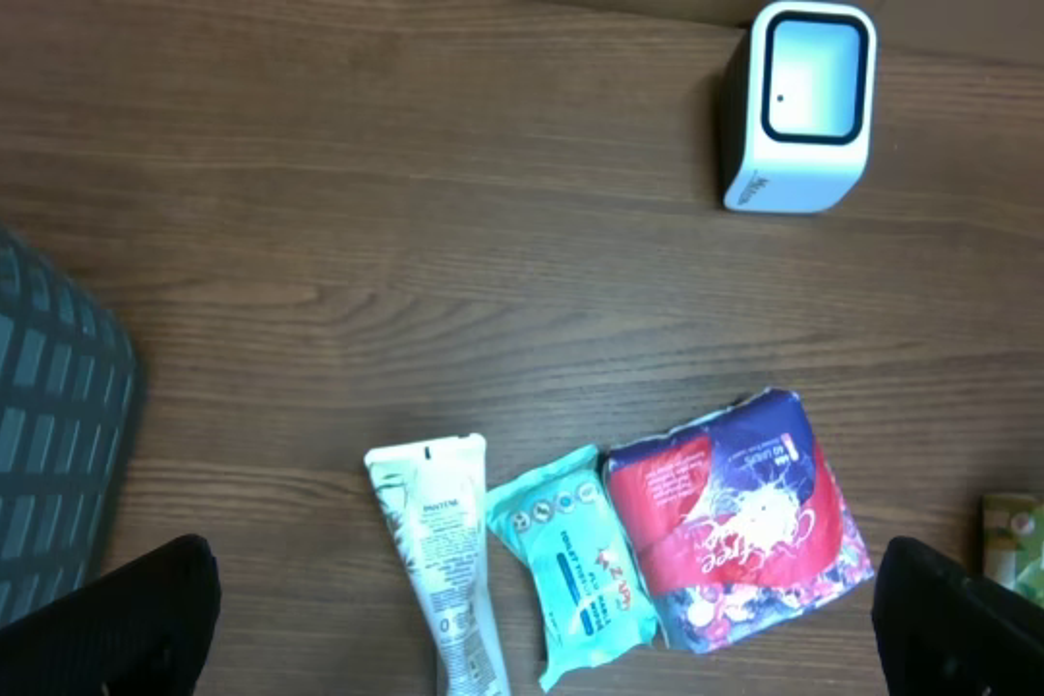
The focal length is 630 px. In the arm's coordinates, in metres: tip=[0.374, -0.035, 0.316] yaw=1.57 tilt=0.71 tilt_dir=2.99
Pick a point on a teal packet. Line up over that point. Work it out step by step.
Teal packet: pixel (553, 519)
Spot straight below the gripper: (472, 521)
Error right in the picture: about 0.049 m
Error up in the picture: about 0.002 m
Picture right, in the arm's axes = (cos(yaw), sin(yaw)) = (cos(1.57), sin(1.57)) = (0.001, 1.000)
Picture up, in the arm's axes = (-sin(yaw), cos(yaw)) = (-1.000, 0.001)
Move = error right * picture right + error up * picture up = 0.049 * (0.001, 1.000) + 0.002 * (-1.000, 0.001) = (-0.002, 0.049) m
Goal = tip + move = (0.374, -0.035) + (-0.002, 0.049) = (0.372, 0.014) m
Length of the move = sqrt((-0.002)^2 + 0.049^2) = 0.049 m
Lined up before the move (within 0.02 m)? 0.049 >= 0.02, so no
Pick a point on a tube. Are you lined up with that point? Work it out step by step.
Tube: pixel (428, 474)
Spot straight below the gripper: (472, 521)
Error right in the picture: about -0.027 m
Error up in the picture: about 0.028 m
Picture right, in the arm's axes = (cos(yaw), sin(yaw)) = (cos(1.57), sin(1.57)) = (0.001, 1.000)
Picture up, in the arm's axes = (-sin(yaw), cos(yaw)) = (-1.000, 0.001)
Move = error right * picture right + error up * picture up = -0.027 * (0.001, 1.000) + 0.028 * (-1.000, 0.001) = (-0.028, -0.027) m
Goal = tip + move = (0.374, -0.035) + (-0.028, -0.027) = (0.346, -0.062) m
Length of the move = sqrt((-0.028)^2 + (-0.027)^2) = 0.039 m
Lined up (within 0.02 m)? 0.039 >= 0.02, so no
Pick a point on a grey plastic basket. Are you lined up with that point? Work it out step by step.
Grey plastic basket: pixel (28, 377)
Spot straight below the gripper: (472, 521)
Error right in the picture: about -0.204 m
Error up in the picture: about 0.064 m
Picture right, in the arm's axes = (cos(yaw), sin(yaw)) = (cos(1.57), sin(1.57)) = (0.001, 1.000)
Picture up, in the arm's axes = (-sin(yaw), cos(yaw)) = (-1.000, 0.001)
Move = error right * picture right + error up * picture up = -0.204 * (0.001, 1.000) + 0.064 * (-1.000, 0.001) = (-0.064, -0.204) m
Goal = tip + move = (0.374, -0.035) + (-0.064, -0.204) = (0.310, -0.239) m
Length of the move = sqrt((-0.064)^2 + (-0.204)^2) = 0.214 m
Lined up (within 0.02 m)? 0.214 >= 0.02, so no
